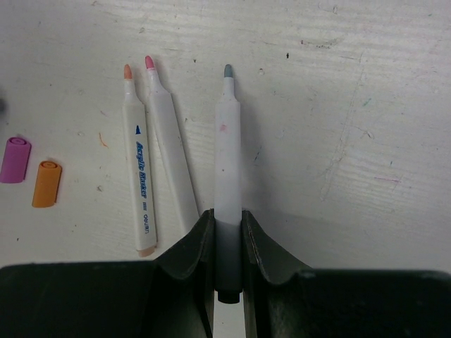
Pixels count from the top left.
How long is the orange cap @ column 49, row 170, as best you can tell, in inches? ~1.2 in.
Along the viewing direction, how far away is the orange cap @ column 49, row 170, in inches? ~6.8 in.
